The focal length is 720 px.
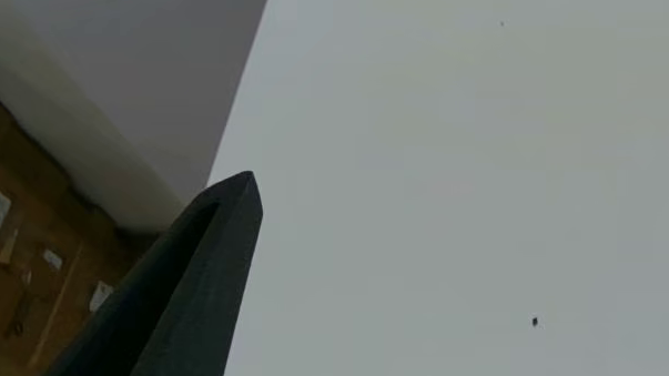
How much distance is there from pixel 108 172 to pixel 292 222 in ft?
2.921

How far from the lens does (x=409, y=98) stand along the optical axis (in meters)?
0.489

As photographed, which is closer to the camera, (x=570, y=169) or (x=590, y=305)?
(x=590, y=305)

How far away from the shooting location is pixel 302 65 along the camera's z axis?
542mm

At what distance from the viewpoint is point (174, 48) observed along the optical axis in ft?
3.086

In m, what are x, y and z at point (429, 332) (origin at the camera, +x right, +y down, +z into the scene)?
(0.052, 0.078, 0.382)

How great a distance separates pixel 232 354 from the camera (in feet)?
1.364

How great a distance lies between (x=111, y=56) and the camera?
97.6 centimetres

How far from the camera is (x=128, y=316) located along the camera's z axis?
0.095m

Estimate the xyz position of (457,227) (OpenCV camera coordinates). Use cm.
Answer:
(7.3, 2.3, 41.5)

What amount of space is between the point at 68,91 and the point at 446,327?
2.879 ft

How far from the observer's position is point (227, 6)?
0.865m

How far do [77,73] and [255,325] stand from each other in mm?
700

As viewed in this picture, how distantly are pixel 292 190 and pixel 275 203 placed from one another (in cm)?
1.4

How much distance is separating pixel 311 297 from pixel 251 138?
0.140 m

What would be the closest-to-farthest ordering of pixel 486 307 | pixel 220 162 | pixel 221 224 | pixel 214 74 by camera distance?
pixel 221 224, pixel 486 307, pixel 220 162, pixel 214 74

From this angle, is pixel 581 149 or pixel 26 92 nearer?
pixel 581 149

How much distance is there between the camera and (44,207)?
1.258 m

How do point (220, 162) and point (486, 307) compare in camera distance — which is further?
point (220, 162)

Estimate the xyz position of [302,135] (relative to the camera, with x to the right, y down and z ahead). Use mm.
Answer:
(-19, -35, 500)

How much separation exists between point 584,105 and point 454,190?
101 mm

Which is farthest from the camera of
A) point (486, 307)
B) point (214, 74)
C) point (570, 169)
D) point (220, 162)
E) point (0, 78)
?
point (0, 78)

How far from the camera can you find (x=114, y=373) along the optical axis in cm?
9.1
